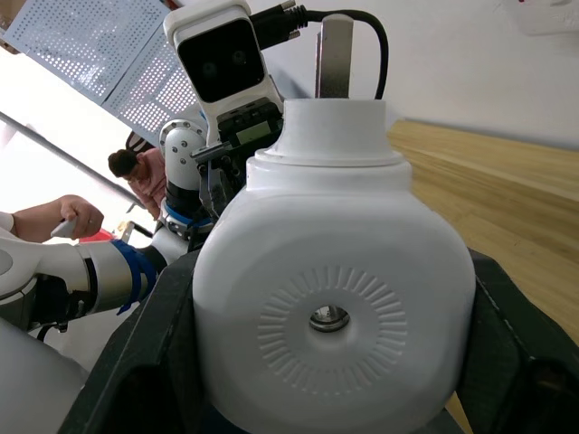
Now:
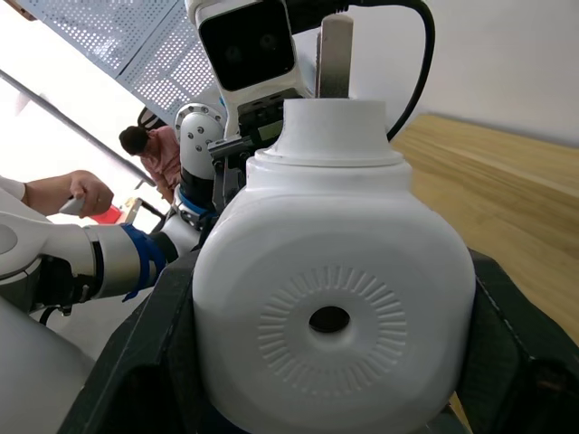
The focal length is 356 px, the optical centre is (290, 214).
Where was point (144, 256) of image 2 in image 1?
[135, 269]
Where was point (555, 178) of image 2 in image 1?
[522, 174]
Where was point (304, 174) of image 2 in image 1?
moved
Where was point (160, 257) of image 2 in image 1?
[150, 269]
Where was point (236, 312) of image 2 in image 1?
moved
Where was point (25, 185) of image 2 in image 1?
[13, 216]
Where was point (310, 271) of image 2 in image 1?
moved
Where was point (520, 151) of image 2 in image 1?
[490, 150]
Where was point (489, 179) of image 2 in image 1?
[464, 179]
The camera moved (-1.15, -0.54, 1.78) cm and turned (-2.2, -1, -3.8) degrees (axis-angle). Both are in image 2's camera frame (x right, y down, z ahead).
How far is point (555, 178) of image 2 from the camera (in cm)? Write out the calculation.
Same point in image 1: (522, 174)
Lens distortion: small
Without the rotation = (522, 174) rotated by (2.2, 1, 3.8) degrees = (535, 176)
Shift in x = 535 - 555 = -20 px
Pixels from centre = 535 - 290 = 245 px
Depth = (focal length * move right - pixels from centre * move ahead) / shift = (356 * (-1.15) - 245 * 1.78) / (-20) = (-409.4 - 436.1) / (-20) = -845.5 / (-20) = 42.3 cm
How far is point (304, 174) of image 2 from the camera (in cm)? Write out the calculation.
Same point in image 1: it moved, so can't triangulate
Depth by eye: about 6.7 cm
